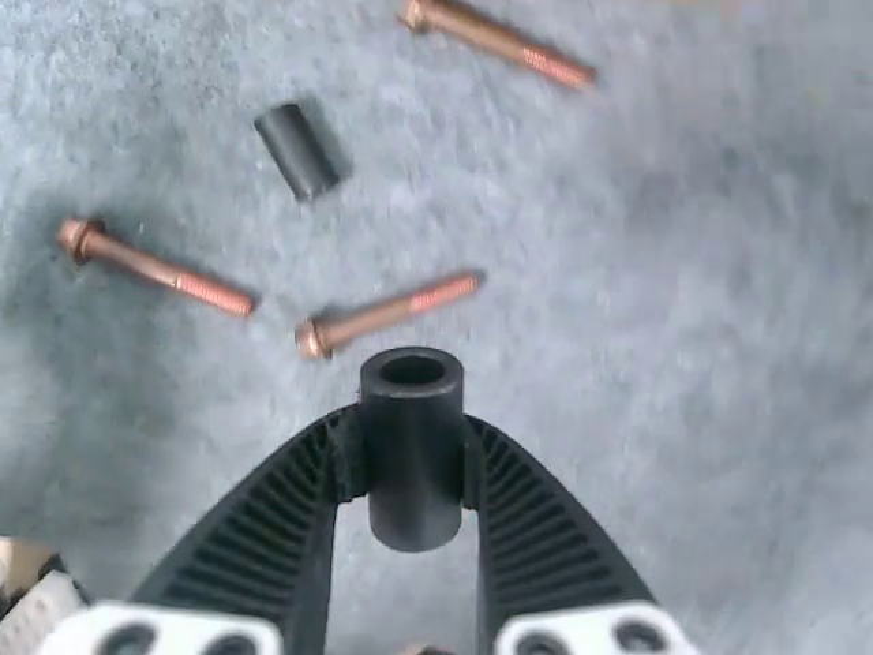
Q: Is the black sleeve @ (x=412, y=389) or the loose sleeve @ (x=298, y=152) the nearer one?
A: The black sleeve.
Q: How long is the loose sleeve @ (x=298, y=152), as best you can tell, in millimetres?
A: 33mm.
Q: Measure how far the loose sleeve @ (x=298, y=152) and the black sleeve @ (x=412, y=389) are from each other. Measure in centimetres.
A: 14cm.
